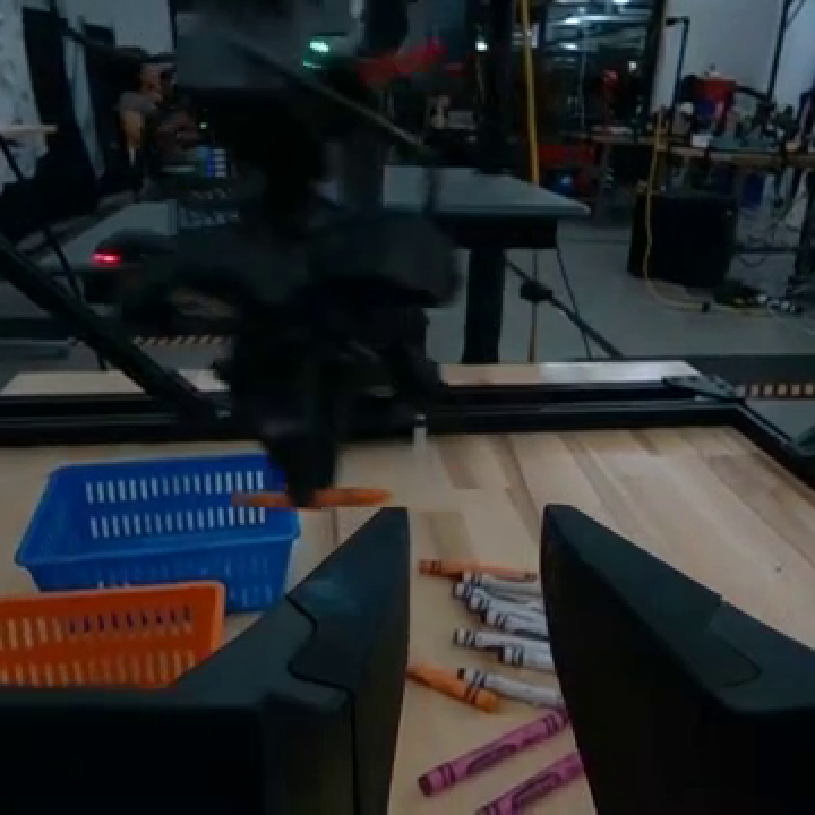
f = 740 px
Looking at the gripper, is the orange tray @ (114, 637) off to its left or its right? Answer in a sentence. -> That's left.
For alignment with the blue tray @ (139, 524), what lateral step should the arm take (centimetres)? Tell me briefly. -> Probably 19.1 centimetres to the left.
Straight-line distance, gripper fingertips to the magenta crayon @ (462, 761) (centimetres)? Answer in a sentence. -> Distance is 27.6 centimetres.
Looking at the wrist feed, should the fingers be moved up or down to point at the orange tray @ (114, 637)? Tell me briefly. -> Down, in the camera frame.
After going 23 centimetres forward, am I still short of the blue tray @ (139, 524)? -> Yes.
In the wrist-mounted camera's frame, is an up or a down shift needed to point at the orange crayon @ (426, 675)? Tell me briefly. -> Needs to go down.
How far is it, along the gripper's heading, from the fingertips to the orange tray @ (114, 637) (centimetres)? Tell me briefly. -> Looks like 21.1 centimetres.
